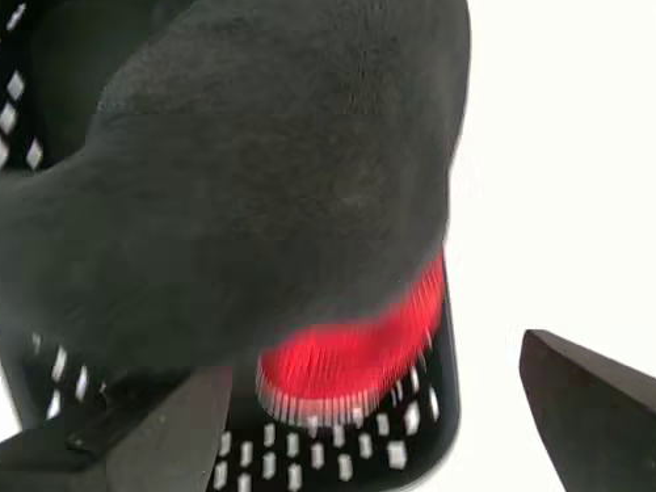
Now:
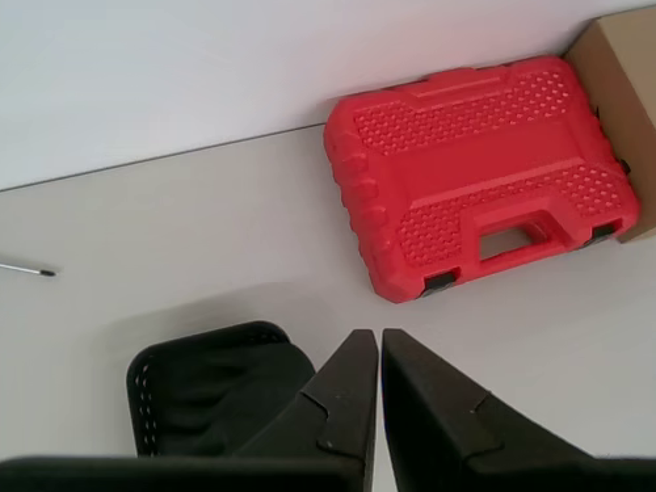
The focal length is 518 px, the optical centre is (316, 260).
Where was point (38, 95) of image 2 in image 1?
out of view
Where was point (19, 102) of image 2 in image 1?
out of view
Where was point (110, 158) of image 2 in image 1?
out of view
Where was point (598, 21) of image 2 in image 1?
out of view
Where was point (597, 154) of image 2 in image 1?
out of view
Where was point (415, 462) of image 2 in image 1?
on the gripper
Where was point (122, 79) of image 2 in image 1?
out of view
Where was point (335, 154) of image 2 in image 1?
out of view
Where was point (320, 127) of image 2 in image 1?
out of view
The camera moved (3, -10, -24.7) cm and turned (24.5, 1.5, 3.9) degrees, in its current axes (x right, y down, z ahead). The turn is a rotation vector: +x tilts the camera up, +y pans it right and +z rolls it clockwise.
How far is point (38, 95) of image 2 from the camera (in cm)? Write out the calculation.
In image 1: out of view, so can't triangulate
Estimated depth ≈ 37.0 cm
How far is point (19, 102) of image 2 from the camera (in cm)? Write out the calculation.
In image 1: out of view, so can't triangulate
Estimated depth ≈ 37.4 cm
